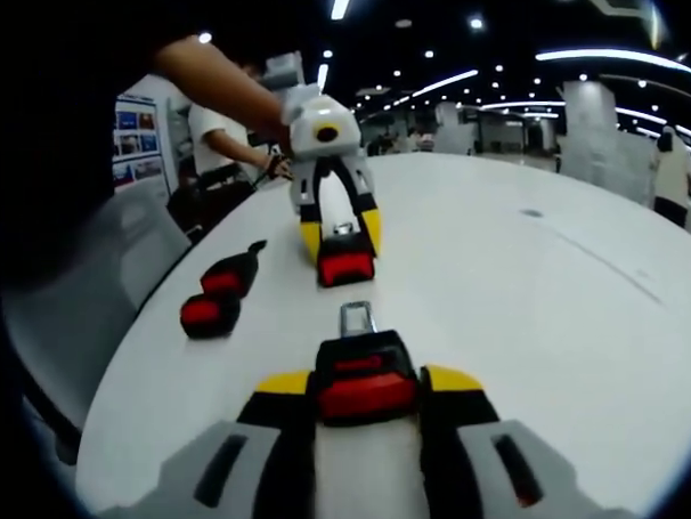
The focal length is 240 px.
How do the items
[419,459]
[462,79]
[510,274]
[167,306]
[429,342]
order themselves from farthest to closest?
1. [462,79]
2. [167,306]
3. [510,274]
4. [429,342]
5. [419,459]

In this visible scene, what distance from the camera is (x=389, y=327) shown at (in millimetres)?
160

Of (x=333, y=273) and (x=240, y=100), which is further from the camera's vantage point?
(x=240, y=100)

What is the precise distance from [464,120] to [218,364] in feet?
22.09

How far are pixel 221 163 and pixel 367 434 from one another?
1404 millimetres

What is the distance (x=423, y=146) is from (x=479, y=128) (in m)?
1.67

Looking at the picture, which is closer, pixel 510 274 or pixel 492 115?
pixel 510 274

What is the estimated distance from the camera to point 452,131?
1387 millimetres

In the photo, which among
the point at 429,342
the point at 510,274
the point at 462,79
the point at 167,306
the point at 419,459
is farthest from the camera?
the point at 462,79

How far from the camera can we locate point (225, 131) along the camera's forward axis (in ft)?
3.30

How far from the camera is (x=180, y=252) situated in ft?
1.36

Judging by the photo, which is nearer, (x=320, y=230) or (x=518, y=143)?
(x=320, y=230)

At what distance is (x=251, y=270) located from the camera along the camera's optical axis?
25.1 centimetres

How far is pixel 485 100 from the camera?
4251 millimetres

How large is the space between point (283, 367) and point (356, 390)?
0.220 ft

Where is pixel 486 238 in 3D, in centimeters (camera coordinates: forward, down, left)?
(24.8, -2.5, -16.5)

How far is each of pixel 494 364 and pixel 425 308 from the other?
0.226 ft

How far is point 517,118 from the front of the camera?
3.83 meters

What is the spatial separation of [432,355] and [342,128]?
217mm

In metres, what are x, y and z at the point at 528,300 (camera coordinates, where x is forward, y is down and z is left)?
(0.146, 0.032, -0.143)

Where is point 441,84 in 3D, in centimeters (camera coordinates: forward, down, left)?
(454.2, -445.7, -234.0)

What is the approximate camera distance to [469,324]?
145 mm

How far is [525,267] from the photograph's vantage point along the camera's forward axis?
0.18 m
